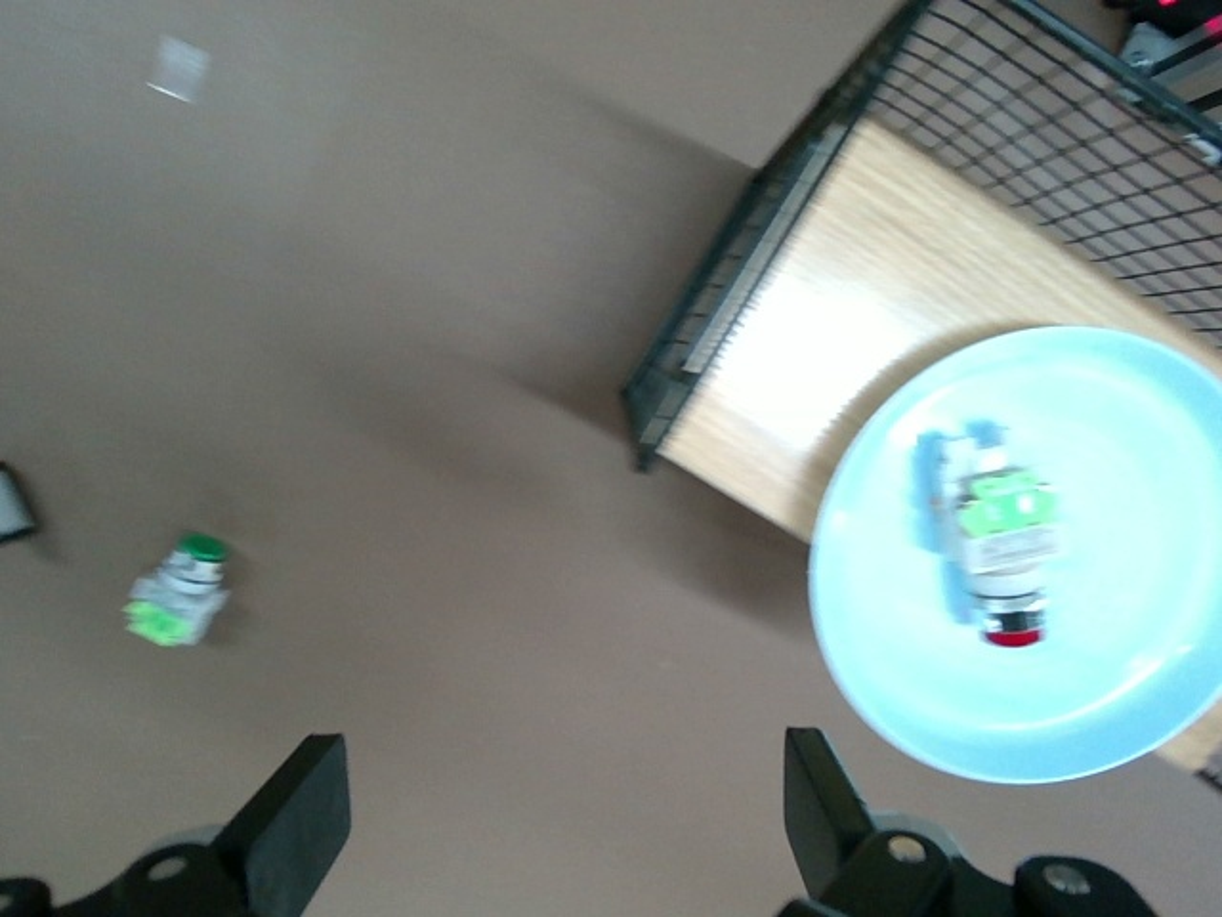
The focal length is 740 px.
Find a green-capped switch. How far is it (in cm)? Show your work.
Pixel: (178, 591)
Edge pixels: (149, 639), (216, 539)
Size in pixels = √((216 − 149)² + (639 − 539)²) = 120 px
Actual size ≈ 7.0 cm
Distance from the camera = focal length × actual size ÷ size in pixels = 740 × 7.0 ÷ 120 = 43.2 cm
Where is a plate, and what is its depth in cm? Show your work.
Pixel: (1127, 660)
Edge pixels: (1015, 333), (1015, 782)
Size in pixels = 782 − 333 = 449 px
Actual size ≈ 18.2 cm
Distance from the camera = focal length × actual size ÷ size in pixels = 740 × 18.2 ÷ 449 = 30.0 cm
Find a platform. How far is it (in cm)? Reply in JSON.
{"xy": [860, 325], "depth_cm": 28.8}
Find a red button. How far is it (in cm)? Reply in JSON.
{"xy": [997, 545], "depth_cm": 27.2}
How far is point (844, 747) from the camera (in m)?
0.494
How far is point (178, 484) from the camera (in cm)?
46.0
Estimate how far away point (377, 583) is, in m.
0.473
